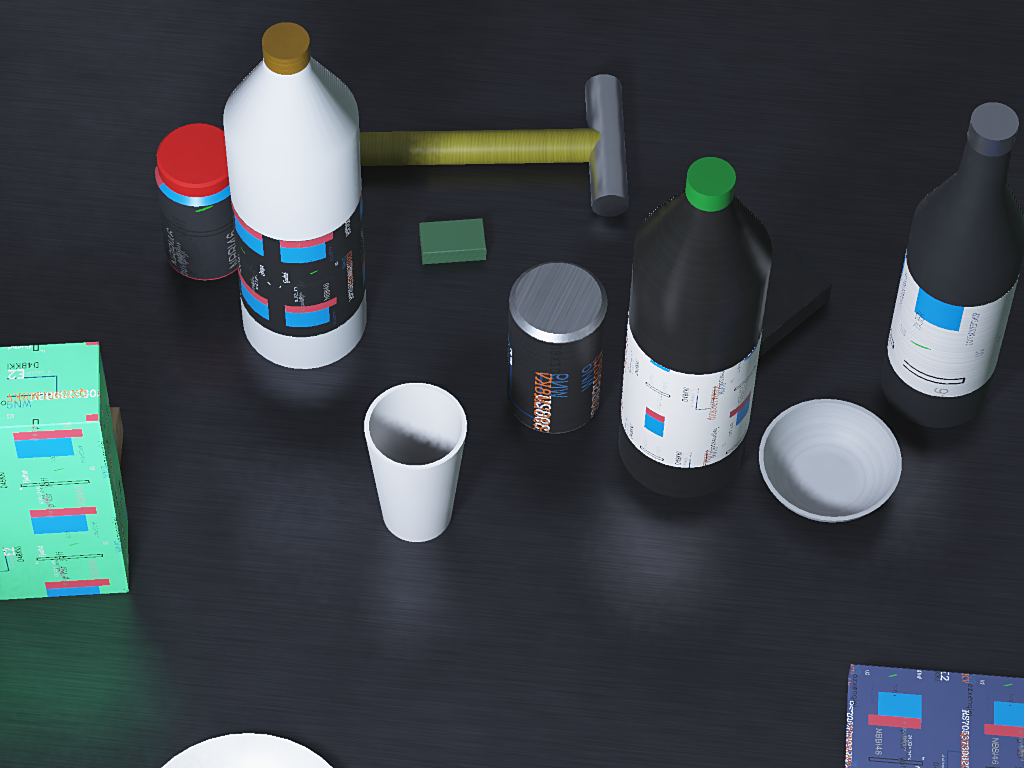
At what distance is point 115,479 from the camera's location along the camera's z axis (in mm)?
2124

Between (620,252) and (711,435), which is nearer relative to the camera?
(711,435)

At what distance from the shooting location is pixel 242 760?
6.925 feet

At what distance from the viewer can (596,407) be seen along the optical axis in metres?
2.27

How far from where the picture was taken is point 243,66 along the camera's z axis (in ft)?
8.00

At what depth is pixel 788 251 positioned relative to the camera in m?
2.33

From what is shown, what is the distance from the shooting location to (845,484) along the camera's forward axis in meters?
2.24

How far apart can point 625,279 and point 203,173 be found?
0.32 m

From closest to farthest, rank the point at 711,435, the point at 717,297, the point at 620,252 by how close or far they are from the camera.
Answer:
1. the point at 717,297
2. the point at 711,435
3. the point at 620,252

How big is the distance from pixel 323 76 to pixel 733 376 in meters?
0.33

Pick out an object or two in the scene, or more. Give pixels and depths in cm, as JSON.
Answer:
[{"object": "block", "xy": [452, 241], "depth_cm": 233.5}, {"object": "bowl", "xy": [830, 460], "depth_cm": 225.2}]

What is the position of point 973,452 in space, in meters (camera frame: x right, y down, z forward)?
(0.320, 0.048, 2.262)

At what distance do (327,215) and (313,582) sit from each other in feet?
0.82

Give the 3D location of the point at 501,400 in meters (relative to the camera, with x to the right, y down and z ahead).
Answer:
(-0.007, 0.012, 2.280)

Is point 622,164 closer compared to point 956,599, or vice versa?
point 956,599

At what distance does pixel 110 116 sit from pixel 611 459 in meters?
0.47

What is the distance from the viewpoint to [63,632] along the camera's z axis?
85.63 inches

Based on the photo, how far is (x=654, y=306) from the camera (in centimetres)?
206.5
